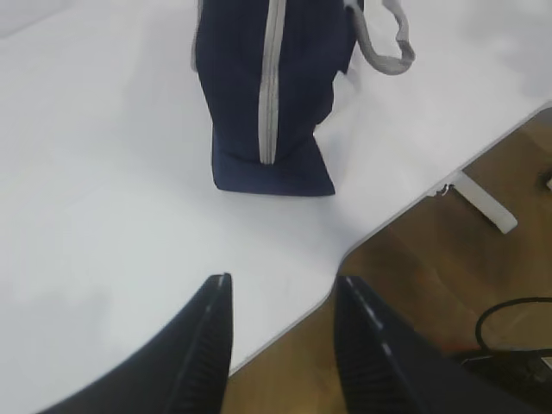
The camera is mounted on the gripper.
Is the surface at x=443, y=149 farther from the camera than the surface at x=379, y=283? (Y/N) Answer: N
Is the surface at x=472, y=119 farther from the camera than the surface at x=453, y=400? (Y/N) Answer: Y
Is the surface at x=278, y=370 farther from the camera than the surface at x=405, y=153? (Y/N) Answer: Y
